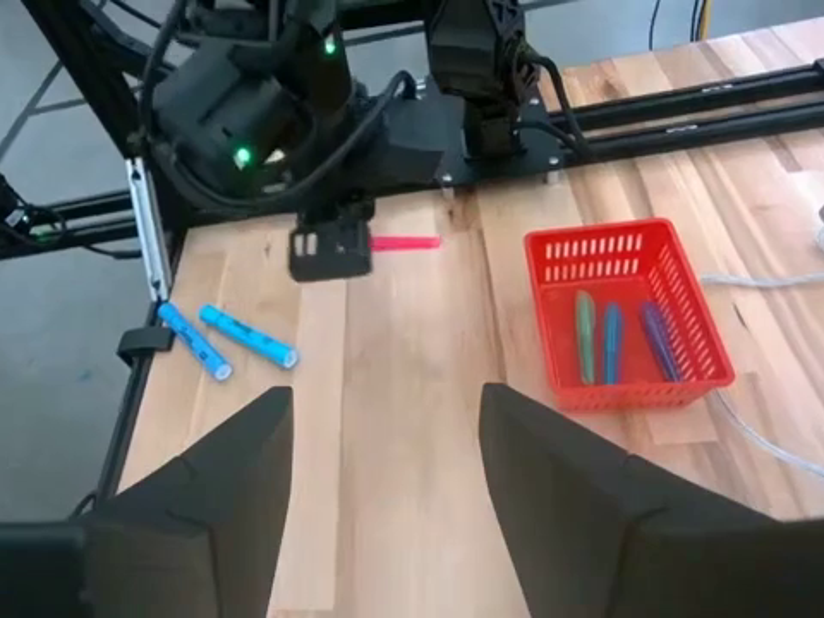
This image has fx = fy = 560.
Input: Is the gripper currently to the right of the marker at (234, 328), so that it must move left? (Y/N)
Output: Y
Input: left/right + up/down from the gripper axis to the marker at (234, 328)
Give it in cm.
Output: left by 11.2 cm, then down by 14.8 cm
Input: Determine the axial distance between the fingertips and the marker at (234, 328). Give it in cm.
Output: approx. 40.3 cm
